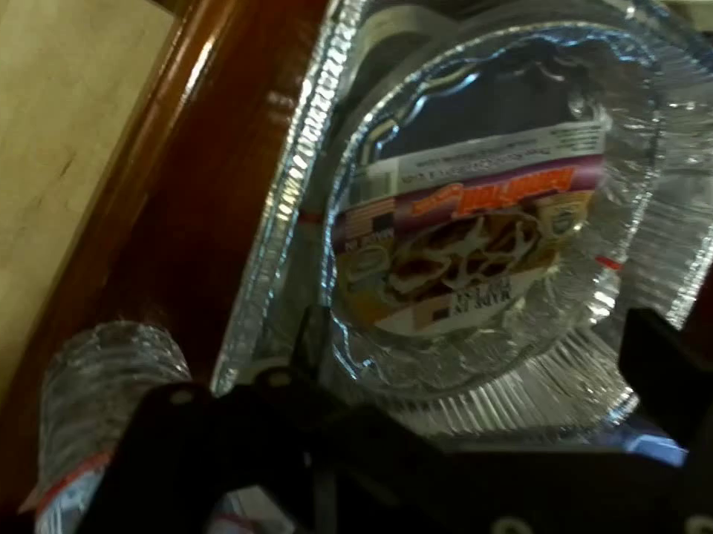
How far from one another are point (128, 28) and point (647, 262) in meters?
0.382

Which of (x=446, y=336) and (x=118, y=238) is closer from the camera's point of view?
(x=118, y=238)

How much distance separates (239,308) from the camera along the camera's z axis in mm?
219

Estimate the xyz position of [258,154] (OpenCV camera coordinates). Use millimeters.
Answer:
(-47, -54, 262)

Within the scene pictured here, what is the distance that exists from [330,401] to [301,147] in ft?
0.411

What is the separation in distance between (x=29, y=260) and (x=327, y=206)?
9.74 inches

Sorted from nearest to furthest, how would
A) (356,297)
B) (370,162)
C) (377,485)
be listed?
(377,485) → (370,162) → (356,297)

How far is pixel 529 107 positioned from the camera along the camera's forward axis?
1.022 feet

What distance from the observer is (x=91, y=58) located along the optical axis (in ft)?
1.146

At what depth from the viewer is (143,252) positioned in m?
0.255

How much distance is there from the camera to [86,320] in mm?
258

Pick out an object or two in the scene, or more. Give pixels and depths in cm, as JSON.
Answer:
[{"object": "round foil pan", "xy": [347, 185], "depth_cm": 28.0}, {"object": "wide rectangular foil tray", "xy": [299, 173], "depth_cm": 21.1}]

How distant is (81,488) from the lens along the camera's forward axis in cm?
18.6

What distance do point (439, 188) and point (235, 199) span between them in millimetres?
116

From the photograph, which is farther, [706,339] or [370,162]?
[706,339]

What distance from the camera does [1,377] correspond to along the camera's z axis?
40.4cm

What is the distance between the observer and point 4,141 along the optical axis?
347 mm

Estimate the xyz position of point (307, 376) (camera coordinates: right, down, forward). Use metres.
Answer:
(-0.011, 0.024, 0.119)
